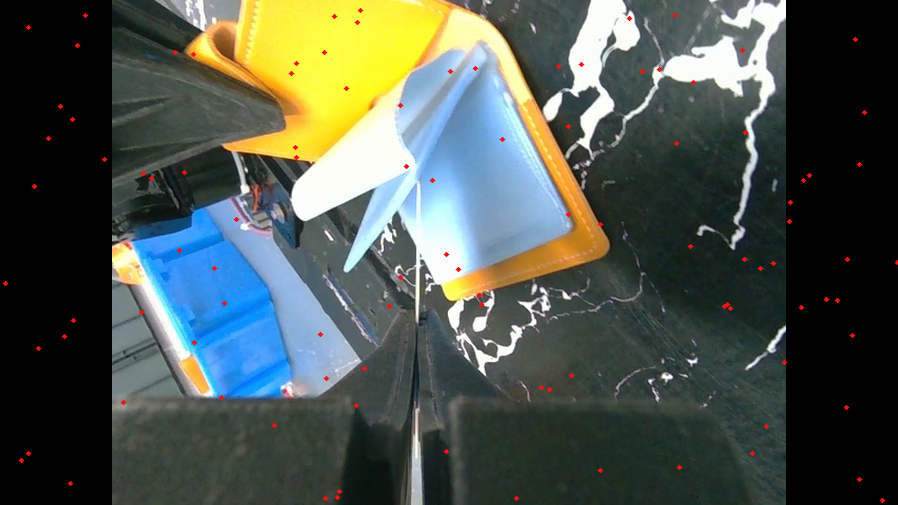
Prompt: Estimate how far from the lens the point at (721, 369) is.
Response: 0.145 meters

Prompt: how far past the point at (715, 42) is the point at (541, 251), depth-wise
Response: 0.062 meters

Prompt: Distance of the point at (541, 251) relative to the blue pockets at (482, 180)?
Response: 0.035 meters

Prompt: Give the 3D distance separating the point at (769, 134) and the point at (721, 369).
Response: 0.073 meters

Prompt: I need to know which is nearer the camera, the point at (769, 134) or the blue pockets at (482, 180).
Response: the point at (769, 134)

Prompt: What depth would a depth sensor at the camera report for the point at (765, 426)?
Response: 0.142 meters

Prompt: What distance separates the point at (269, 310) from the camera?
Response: 0.589 meters

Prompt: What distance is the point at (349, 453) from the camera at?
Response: 0.034 meters

